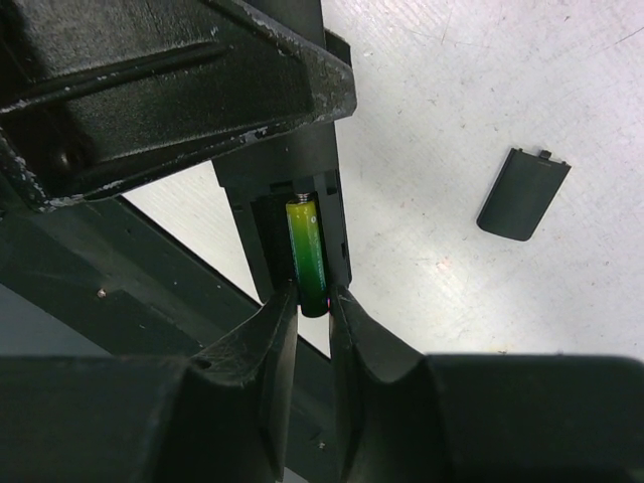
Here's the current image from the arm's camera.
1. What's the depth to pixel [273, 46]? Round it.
~4 in
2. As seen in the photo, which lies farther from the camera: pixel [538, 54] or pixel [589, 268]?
pixel [589, 268]
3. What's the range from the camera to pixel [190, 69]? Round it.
~4 in
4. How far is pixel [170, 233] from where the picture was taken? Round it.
~11 in
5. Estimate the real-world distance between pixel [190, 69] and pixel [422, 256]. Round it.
~9 in
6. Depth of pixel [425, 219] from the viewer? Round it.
~11 in
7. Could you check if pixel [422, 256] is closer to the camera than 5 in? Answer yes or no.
no
